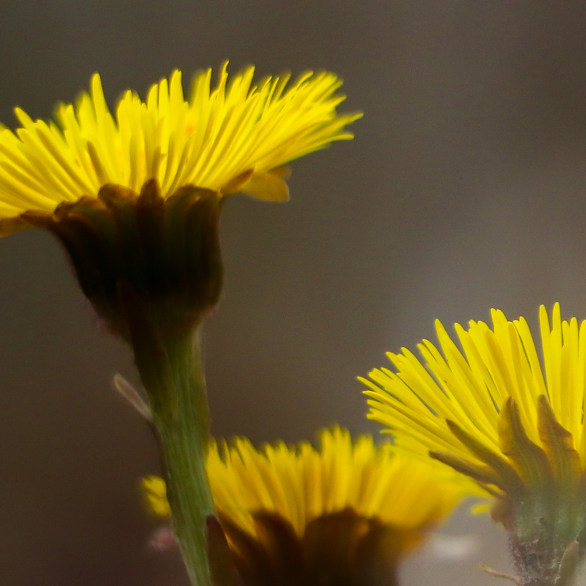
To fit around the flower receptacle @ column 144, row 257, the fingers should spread 9 mm.
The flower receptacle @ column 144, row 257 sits 55 mm from the camera.
